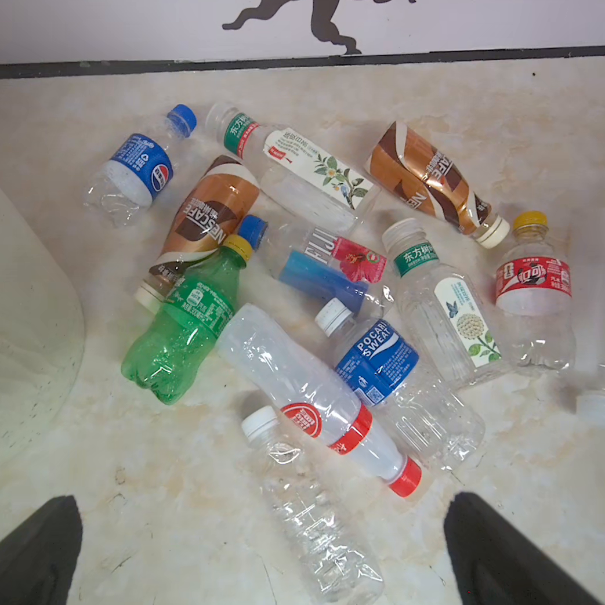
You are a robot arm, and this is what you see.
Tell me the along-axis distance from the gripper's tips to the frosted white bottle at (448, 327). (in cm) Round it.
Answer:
23 cm.
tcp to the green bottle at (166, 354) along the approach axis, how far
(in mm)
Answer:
215 mm.
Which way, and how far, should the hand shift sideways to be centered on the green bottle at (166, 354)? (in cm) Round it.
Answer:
8 cm to the left.
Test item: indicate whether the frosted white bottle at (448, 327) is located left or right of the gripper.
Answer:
Right.
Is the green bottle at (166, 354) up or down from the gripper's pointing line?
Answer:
Down.
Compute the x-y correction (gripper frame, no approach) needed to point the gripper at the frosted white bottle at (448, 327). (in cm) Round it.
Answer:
17 cm to the right, then 9 cm down.
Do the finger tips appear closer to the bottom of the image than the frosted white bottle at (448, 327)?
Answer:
Yes.
